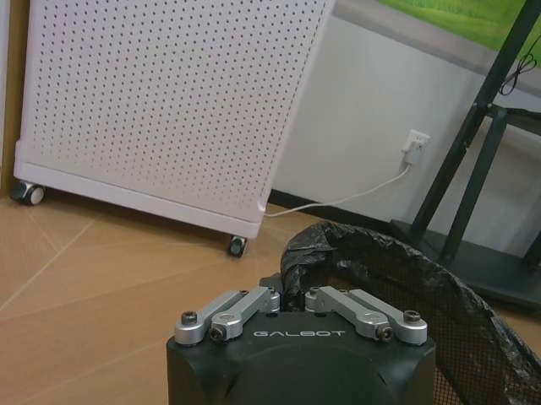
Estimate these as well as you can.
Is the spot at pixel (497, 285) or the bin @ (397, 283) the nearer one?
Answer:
The bin @ (397, 283)
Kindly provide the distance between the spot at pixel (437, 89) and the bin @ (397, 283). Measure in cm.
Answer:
115.5 centimetres
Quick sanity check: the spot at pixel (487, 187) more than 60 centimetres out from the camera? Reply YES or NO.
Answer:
YES
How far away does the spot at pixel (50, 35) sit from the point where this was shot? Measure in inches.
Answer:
24.7 inches
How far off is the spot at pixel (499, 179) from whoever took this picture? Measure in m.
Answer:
1.347 metres
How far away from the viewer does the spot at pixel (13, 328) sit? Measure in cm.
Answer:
44.9 centimetres
